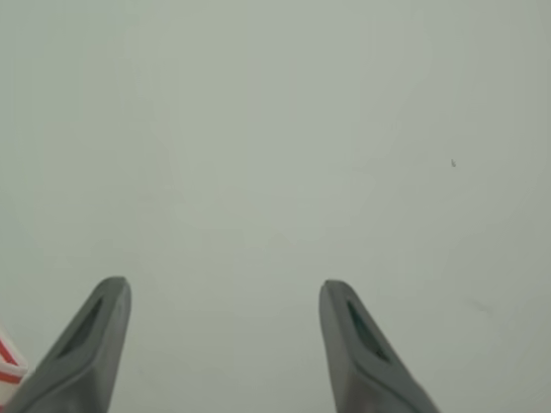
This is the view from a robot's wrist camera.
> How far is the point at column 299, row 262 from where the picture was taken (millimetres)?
583 mm
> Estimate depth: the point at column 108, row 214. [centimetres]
62.0 cm
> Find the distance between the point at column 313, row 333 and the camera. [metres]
0.591 m
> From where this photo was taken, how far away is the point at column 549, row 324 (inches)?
21.4 in
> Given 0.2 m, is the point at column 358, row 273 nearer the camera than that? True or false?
False
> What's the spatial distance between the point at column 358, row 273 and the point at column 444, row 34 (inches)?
10.6 in
